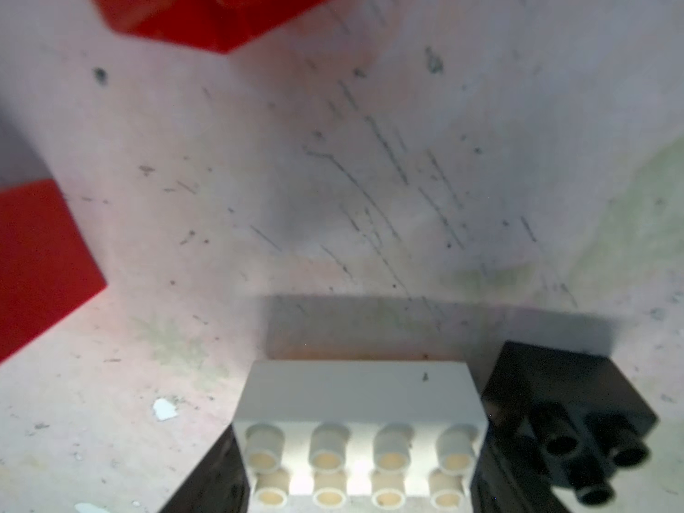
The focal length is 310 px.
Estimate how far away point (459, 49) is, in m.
0.06
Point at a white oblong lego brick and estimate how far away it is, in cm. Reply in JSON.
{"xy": [263, 450], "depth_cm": 7.1}
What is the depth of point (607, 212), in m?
0.07
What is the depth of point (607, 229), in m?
0.08
